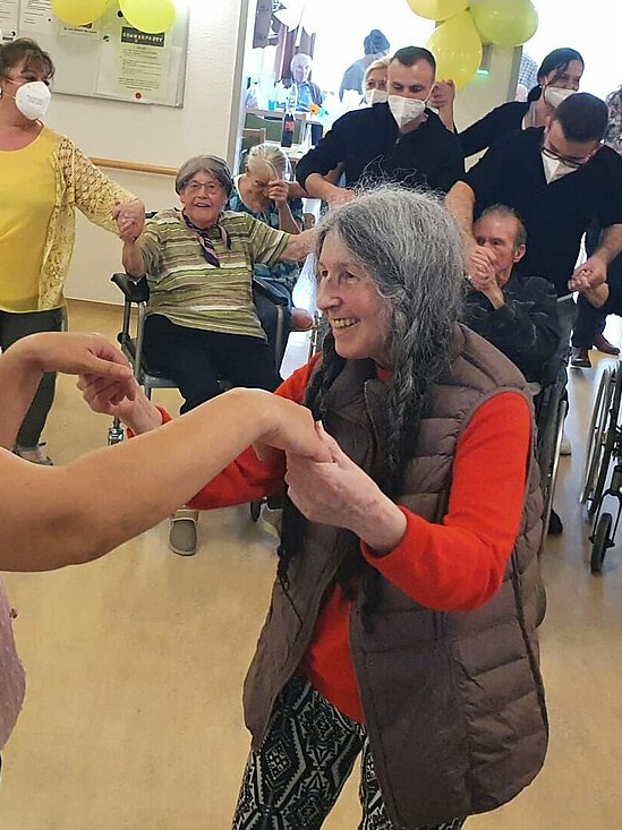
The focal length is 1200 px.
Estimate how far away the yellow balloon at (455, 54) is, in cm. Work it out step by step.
Opposite edges: (463, 11), (462, 88)
True size ~ 35.6 cm
Size in pixels = sqrt((463 - 462)**2 + (88 - 11)**2) = 77 px
Distance from the camera = focal length * true size / size in pixels = 1200 * 35.6 / 77 = 554.8 cm
